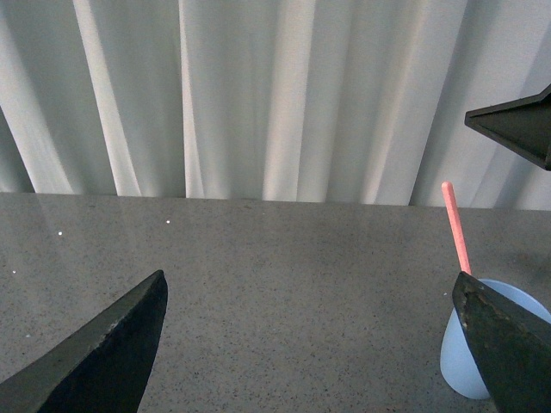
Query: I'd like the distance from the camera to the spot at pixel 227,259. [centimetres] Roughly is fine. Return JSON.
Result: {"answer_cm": 51}
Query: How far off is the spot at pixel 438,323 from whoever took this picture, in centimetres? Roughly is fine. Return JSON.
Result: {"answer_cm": 42}
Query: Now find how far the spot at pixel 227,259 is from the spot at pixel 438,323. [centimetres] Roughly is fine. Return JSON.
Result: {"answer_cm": 30}
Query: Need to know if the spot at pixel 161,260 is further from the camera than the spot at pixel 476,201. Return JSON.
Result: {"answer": false}
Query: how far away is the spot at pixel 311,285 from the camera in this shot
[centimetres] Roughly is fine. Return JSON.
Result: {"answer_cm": 47}
